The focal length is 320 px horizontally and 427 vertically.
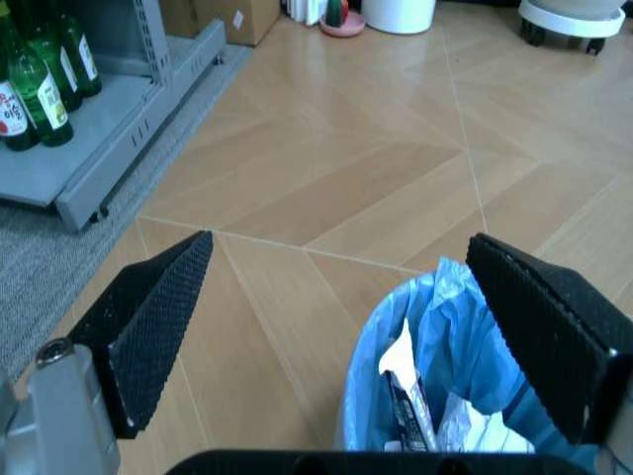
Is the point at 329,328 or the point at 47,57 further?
the point at 47,57

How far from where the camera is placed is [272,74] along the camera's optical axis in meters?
1.161

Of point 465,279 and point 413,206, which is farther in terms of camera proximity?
point 413,206

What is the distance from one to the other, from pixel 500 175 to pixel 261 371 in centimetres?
68.4

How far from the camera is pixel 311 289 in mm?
609

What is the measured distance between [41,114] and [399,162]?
0.809m

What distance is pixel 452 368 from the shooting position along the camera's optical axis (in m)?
0.354

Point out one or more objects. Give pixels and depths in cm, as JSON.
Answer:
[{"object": "bin", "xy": [464, 387], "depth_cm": 35.7}]

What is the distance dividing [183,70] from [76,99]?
0.929ft

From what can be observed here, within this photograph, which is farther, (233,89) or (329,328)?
(233,89)

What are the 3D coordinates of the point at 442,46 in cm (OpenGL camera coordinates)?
(53.3, 60.3, -132.9)

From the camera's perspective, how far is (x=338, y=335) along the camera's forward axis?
553 millimetres

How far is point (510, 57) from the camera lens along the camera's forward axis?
1259 mm

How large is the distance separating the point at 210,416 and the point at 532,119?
1064 mm

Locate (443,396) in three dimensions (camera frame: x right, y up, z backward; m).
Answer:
(0.151, -0.137, -0.374)

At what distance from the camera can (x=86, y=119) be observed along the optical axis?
2.491 ft

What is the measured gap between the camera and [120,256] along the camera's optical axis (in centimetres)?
64.5

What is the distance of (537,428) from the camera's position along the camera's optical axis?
32.4 centimetres
